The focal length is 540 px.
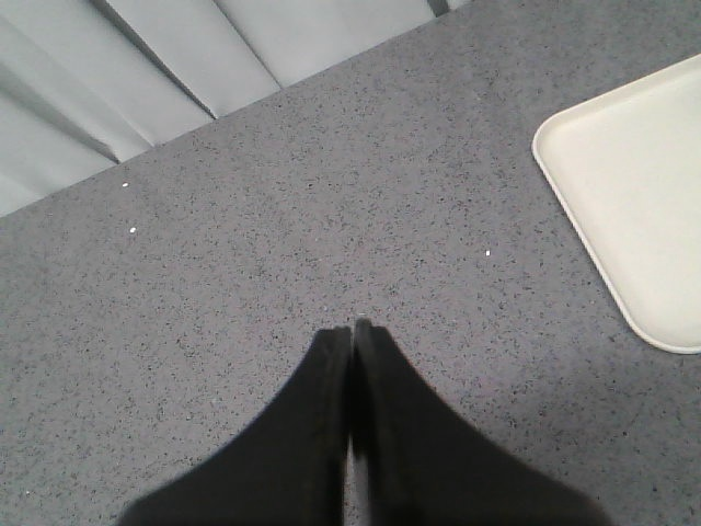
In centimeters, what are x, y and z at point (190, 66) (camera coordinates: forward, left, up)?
(57.7, 17.2, 18.4)

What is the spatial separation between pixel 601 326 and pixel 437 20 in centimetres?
37.8

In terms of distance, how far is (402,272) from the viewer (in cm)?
44.8

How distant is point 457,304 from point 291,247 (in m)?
0.171

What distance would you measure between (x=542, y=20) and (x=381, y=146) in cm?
20.1

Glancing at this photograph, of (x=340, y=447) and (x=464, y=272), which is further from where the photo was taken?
(x=464, y=272)

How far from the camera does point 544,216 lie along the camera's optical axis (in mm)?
426

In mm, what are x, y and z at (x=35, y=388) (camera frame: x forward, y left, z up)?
(537, 313, -148)

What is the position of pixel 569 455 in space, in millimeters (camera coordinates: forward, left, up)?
(339, -136, -135)

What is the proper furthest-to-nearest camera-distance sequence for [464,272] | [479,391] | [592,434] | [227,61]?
1. [227,61]
2. [464,272]
3. [479,391]
4. [592,434]

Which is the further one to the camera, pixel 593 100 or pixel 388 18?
pixel 388 18

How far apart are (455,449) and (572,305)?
0.344 meters

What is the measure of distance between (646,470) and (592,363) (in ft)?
0.227

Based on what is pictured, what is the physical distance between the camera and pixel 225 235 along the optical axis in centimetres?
54.6

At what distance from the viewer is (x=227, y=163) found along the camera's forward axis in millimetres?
600

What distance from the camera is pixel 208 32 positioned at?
21.66 inches

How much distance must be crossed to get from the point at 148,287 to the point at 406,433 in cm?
52.0

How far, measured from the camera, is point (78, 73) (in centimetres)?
56.1

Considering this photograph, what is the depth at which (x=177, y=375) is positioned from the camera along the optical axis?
1.576 feet

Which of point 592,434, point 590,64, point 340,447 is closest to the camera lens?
point 340,447

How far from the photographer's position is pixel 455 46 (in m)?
0.559

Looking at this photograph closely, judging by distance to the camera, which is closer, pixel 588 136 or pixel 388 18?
pixel 588 136

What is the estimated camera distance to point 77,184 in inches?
27.05
